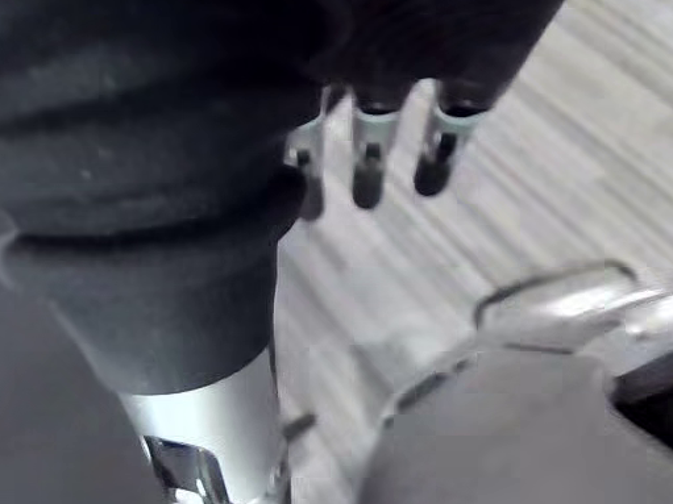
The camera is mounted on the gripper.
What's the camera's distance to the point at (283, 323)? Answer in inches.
28.1in
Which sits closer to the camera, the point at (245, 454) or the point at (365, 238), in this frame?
The point at (245, 454)
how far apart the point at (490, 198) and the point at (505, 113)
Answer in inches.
5.4in
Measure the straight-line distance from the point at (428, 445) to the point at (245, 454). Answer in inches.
4.5in
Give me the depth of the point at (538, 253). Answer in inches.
22.6in
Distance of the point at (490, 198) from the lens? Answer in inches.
24.1in
